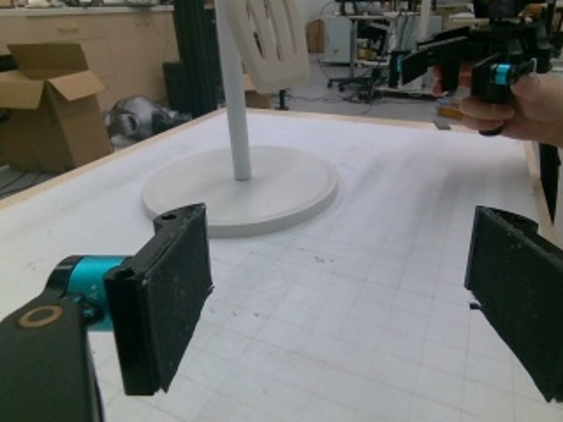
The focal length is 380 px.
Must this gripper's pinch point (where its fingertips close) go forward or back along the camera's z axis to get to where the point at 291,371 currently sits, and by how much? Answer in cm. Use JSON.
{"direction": "forward", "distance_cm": 9.8}

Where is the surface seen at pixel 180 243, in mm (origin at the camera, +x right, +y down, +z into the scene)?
(-22, 7, 85)

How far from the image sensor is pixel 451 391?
0.193 m

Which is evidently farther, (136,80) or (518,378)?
(136,80)

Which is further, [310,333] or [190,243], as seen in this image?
[310,333]

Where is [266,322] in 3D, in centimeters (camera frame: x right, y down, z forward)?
(-0.9, 7.1, 24.5)

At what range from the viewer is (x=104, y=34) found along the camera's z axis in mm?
2766

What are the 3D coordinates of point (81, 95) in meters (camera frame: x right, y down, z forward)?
(-1.017, -0.589, 1.994)

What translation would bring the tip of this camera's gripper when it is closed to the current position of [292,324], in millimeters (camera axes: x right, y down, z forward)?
(-8, 65, 130)

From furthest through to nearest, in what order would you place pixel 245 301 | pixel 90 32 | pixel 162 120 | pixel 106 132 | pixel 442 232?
pixel 90 32 → pixel 162 120 → pixel 106 132 → pixel 442 232 → pixel 245 301

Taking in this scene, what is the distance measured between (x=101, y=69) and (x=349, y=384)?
3.096 metres

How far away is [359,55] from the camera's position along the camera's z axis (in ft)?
14.162

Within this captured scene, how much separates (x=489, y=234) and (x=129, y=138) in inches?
104.04

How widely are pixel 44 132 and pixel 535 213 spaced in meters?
2.302

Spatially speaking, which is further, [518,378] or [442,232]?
[442,232]

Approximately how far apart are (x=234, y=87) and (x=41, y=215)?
233 millimetres

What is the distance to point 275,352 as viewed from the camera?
22.3 centimetres

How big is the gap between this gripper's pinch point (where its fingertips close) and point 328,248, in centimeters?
20.2

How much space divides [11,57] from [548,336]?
9.482ft

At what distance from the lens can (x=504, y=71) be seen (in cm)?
31.1

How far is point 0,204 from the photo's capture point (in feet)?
1.381

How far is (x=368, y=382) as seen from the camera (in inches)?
7.93

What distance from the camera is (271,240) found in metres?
0.330

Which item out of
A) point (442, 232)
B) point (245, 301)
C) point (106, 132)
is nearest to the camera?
point (245, 301)

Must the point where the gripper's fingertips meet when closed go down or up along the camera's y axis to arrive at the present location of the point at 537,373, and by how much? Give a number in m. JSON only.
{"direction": "down", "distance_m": 0.025}

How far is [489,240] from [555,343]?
30 mm

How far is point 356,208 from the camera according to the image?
369mm
